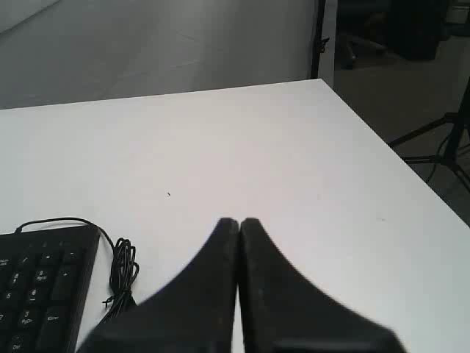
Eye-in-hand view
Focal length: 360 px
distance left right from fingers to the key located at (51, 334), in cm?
12.4 centimeters left.
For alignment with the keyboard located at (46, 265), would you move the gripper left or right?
Left.
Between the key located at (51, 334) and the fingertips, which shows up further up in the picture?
The fingertips.
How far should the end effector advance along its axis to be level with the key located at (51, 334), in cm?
Roughly 9.1 centimeters.
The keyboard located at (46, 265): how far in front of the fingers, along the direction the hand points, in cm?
Roughly 14.9 centimeters.
